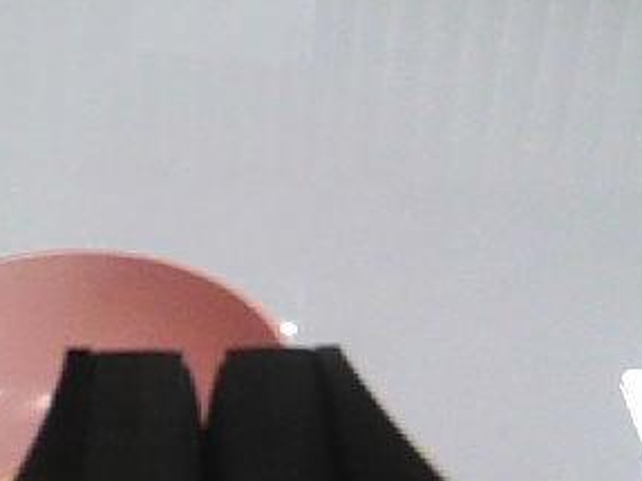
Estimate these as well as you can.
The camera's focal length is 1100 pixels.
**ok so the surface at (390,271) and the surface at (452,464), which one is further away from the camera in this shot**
The surface at (390,271).

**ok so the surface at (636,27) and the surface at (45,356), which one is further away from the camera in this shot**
The surface at (636,27).

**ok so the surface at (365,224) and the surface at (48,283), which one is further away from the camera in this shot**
The surface at (365,224).

